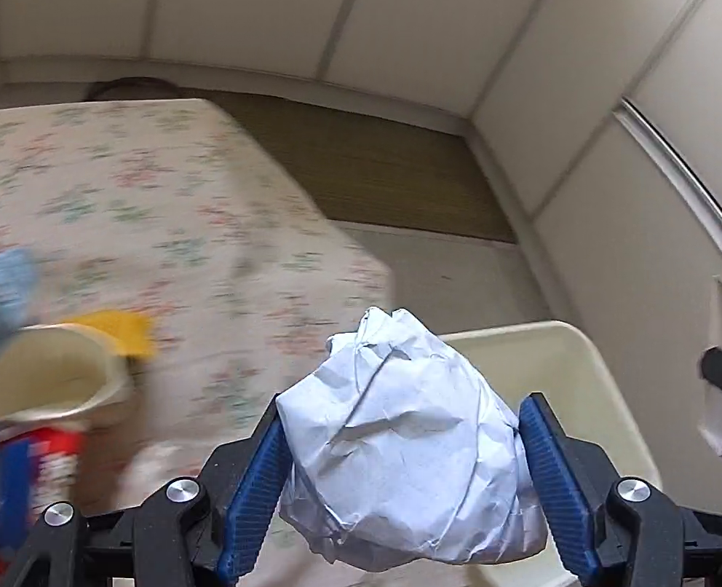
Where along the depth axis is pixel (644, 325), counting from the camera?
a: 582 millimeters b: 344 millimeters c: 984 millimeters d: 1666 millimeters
a
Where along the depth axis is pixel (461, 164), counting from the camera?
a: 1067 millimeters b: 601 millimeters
a
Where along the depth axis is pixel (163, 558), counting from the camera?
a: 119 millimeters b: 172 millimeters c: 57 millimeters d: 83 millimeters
c
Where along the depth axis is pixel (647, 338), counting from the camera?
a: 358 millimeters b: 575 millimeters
b
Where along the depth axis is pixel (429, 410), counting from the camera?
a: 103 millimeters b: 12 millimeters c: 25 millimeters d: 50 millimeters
a
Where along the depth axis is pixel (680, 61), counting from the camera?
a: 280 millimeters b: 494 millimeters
b
